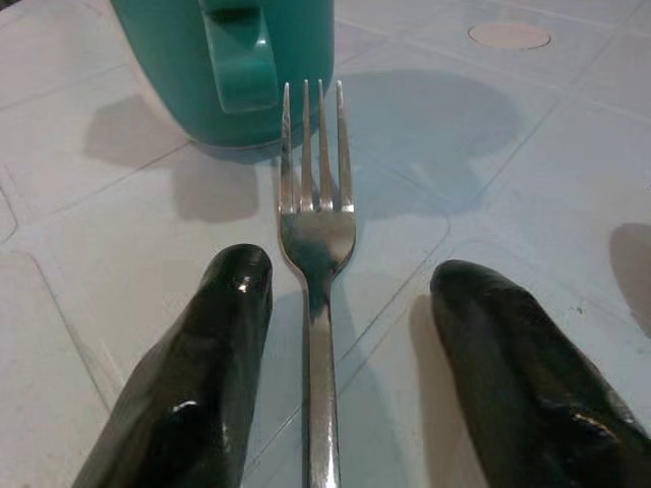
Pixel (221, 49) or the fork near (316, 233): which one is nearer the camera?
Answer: pixel (221, 49)
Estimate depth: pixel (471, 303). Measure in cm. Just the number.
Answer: 9
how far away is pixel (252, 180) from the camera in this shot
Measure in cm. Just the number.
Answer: 15
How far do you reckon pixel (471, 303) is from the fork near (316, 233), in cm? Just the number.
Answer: 5
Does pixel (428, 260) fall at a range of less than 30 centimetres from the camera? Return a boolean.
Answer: true
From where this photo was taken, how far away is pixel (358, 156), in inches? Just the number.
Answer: 6
